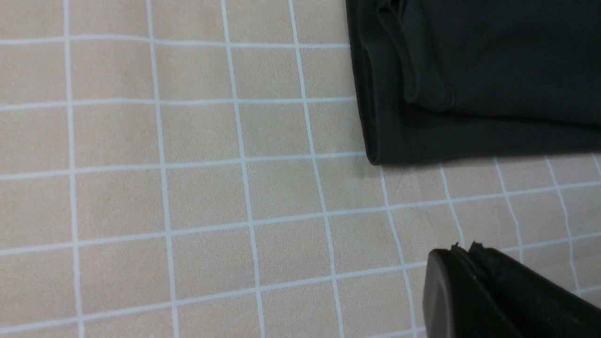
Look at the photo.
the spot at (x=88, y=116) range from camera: 24.5 centimetres
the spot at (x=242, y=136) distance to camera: 26.9 centimetres
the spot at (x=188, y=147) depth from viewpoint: 25.8 centimetres
